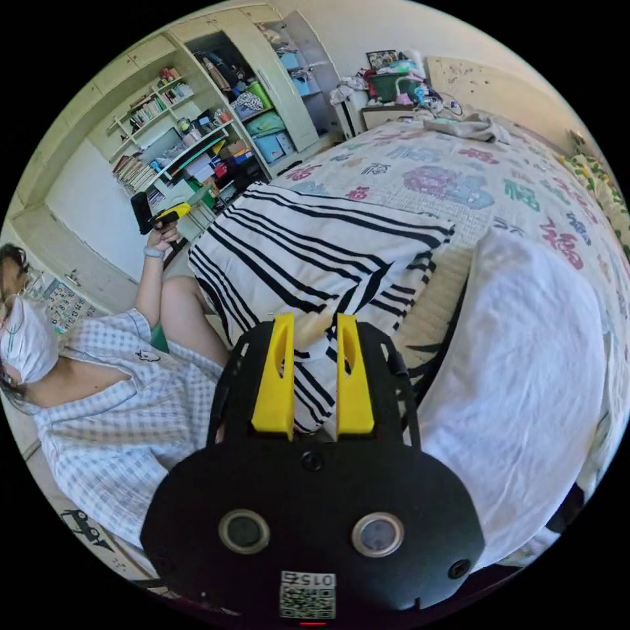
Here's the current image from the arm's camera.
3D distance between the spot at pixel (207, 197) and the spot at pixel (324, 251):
202.4 cm
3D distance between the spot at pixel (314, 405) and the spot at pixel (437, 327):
15.1 cm
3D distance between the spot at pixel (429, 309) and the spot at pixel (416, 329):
2.9 cm
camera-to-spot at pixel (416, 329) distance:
17.3 cm
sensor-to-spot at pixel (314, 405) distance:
17.9 cm
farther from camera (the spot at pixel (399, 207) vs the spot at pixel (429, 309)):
the spot at pixel (399, 207)
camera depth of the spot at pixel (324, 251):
24.9 cm
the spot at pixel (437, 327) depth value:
16.5 cm
